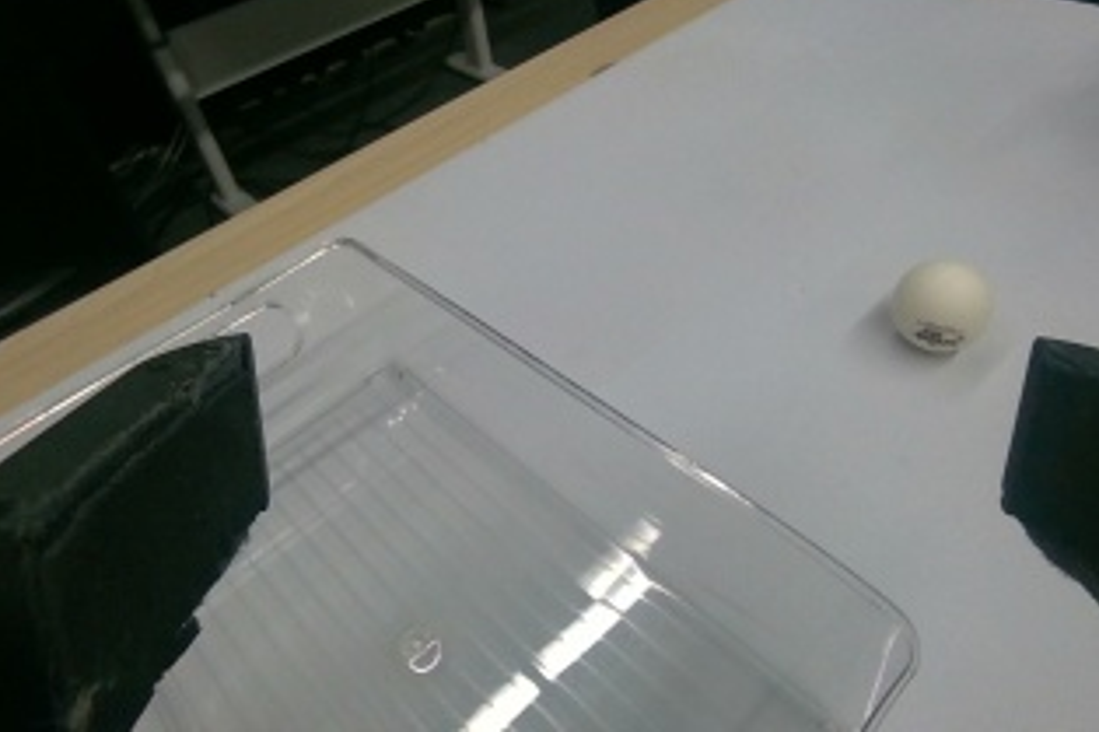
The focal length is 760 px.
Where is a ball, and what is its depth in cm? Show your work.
Pixel: (943, 306)
Opposite edges: (904, 341), (974, 272)
Span in the image = √((974 - 904)² + (341 - 272)²) = 98 px
Actual span ≈ 4.0 cm
Depth = focal length × actual span / span in the image = 760 × 4.0 / 98 = 31.0 cm
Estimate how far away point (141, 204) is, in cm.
172.1
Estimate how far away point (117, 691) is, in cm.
6.0
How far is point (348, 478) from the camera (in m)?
0.32
